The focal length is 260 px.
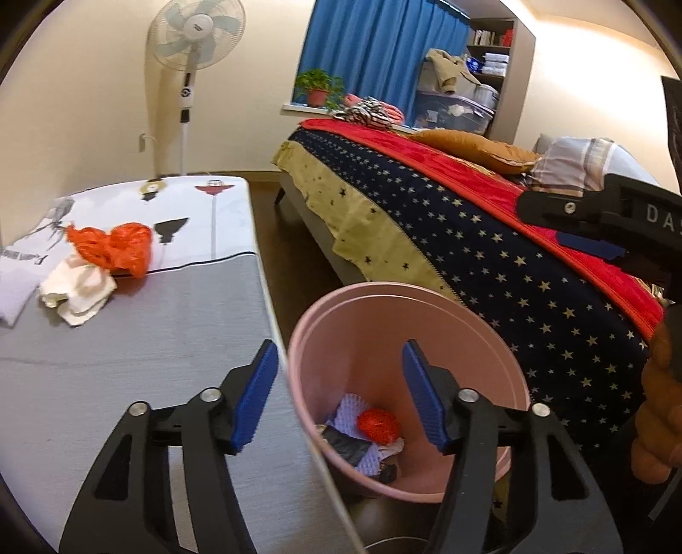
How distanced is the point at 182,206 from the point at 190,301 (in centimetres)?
23.5

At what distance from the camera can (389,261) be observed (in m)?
0.442

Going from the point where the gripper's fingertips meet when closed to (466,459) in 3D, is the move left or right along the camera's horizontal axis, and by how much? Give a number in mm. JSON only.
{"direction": "right", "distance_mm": 31}

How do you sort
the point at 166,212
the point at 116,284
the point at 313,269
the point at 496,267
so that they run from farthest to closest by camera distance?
the point at 313,269 > the point at 166,212 > the point at 496,267 > the point at 116,284

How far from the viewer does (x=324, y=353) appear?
0.953 ft

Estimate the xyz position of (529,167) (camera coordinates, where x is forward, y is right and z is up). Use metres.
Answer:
(0.774, 0.744, 0.440)

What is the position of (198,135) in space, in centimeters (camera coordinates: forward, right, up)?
(114.6, -79.4, 79.9)

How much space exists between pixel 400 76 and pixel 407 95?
20.5 cm

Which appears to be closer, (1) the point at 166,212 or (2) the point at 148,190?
(1) the point at 166,212

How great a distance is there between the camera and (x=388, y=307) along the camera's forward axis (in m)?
0.326

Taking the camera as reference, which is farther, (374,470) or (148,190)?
(148,190)

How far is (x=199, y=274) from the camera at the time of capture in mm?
250

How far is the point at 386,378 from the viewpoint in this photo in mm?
381

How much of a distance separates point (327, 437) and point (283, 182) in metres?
1.061

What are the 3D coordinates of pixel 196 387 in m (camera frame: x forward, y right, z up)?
(0.155, -0.102, -0.077)

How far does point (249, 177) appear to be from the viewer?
4.781 feet

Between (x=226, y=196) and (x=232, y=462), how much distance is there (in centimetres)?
41.7

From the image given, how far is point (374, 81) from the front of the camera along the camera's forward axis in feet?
6.024

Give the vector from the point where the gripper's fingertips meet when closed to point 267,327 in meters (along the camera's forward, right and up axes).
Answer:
(0.082, -0.061, -0.006)

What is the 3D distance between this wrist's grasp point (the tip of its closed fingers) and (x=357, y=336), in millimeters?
197

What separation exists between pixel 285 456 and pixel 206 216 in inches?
13.42

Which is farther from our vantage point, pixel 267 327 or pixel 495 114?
pixel 495 114

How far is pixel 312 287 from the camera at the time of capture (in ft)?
2.938

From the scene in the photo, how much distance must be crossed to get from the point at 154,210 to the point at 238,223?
17.0cm

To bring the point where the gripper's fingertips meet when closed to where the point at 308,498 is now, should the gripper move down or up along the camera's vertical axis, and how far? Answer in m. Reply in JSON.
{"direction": "down", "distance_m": 0.091}

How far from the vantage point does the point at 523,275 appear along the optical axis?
23.9 cm

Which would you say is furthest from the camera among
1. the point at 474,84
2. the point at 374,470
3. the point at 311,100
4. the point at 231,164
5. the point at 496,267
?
the point at 474,84
